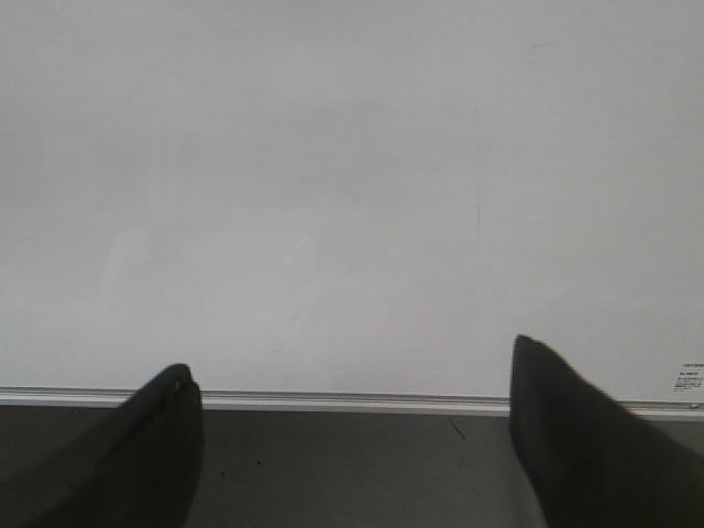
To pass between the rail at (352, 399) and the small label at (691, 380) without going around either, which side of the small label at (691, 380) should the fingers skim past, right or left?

Left

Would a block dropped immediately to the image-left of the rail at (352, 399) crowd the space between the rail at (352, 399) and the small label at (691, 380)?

No

